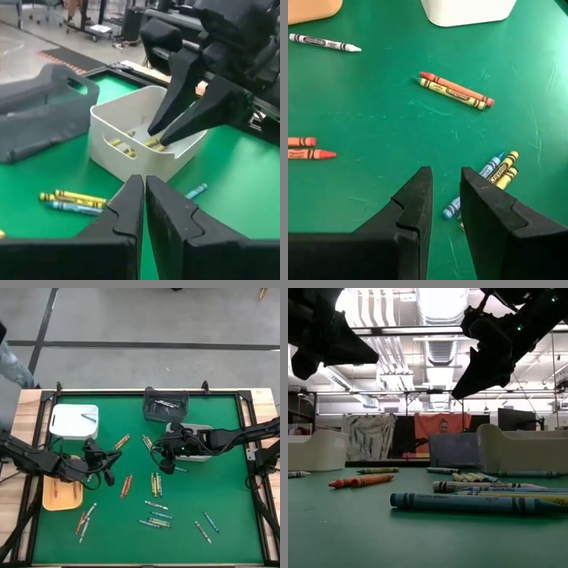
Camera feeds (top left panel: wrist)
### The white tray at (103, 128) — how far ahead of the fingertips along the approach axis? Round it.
About 23 centimeters

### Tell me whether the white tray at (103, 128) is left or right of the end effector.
Left

